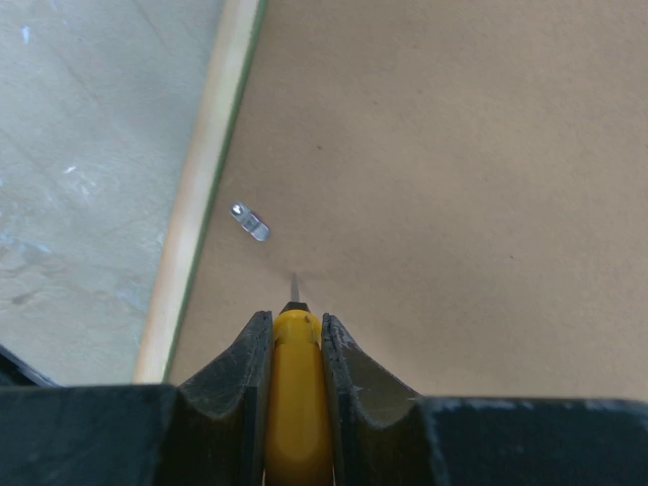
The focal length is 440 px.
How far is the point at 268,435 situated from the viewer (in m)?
0.089

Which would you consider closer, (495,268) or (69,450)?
(69,450)

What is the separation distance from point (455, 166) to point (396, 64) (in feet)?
0.177

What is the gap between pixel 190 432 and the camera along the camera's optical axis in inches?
1.62

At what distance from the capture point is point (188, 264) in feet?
0.688

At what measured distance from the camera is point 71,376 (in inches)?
9.26

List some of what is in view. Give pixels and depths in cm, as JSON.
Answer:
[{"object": "clip", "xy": [251, 222], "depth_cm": 21.0}]

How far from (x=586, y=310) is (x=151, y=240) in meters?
0.224

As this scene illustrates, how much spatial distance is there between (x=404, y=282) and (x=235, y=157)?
0.335 feet

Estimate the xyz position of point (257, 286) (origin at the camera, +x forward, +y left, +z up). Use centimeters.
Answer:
(21.9, 3.3, -2.1)

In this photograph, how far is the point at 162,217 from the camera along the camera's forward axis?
0.723ft

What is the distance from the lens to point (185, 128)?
0.211m

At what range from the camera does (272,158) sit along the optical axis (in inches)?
8.11

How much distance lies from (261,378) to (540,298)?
181 mm

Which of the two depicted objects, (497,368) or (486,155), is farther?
(497,368)

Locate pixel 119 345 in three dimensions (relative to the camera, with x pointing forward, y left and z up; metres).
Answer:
(0.233, 0.111, -0.056)

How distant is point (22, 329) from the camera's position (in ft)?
0.752

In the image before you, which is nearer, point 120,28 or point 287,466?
point 287,466
